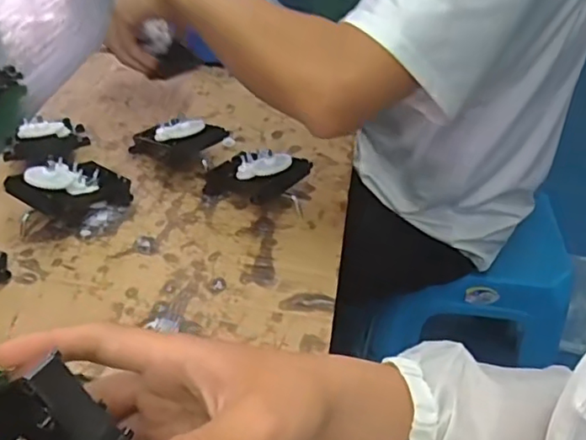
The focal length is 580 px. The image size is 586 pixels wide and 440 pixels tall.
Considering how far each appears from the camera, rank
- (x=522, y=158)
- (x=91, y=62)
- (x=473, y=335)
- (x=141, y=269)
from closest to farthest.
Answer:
(x=141, y=269) < (x=522, y=158) < (x=91, y=62) < (x=473, y=335)

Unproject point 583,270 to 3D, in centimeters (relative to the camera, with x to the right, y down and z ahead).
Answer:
(77.2, 13.3, 152.6)

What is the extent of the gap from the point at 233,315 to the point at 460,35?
306 mm

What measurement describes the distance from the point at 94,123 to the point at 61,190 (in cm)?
19.1

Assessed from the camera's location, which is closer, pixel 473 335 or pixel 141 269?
pixel 141 269

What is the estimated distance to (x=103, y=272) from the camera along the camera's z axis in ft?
1.76

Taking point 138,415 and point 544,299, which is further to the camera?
point 544,299

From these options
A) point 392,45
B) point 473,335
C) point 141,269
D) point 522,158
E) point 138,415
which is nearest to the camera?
point 138,415

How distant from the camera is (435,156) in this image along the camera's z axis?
712mm

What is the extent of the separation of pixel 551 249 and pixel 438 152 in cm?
33.8

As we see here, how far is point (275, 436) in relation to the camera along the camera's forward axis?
27.2 cm

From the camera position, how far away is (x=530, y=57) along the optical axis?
64.6 centimetres

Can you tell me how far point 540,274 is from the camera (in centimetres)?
91.6

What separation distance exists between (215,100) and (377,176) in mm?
255

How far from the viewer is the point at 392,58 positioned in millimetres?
479

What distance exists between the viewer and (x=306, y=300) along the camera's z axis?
517 millimetres

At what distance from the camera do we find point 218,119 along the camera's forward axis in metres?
0.76

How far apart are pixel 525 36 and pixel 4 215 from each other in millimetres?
572

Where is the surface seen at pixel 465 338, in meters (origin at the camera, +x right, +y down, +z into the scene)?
(0.407, 0.279, 1.376)

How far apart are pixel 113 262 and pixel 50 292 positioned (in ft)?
0.19

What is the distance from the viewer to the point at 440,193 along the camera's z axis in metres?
0.76

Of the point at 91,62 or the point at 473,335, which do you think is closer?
the point at 91,62

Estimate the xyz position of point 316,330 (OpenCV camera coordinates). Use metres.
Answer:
(0.020, 0.092, 0.494)
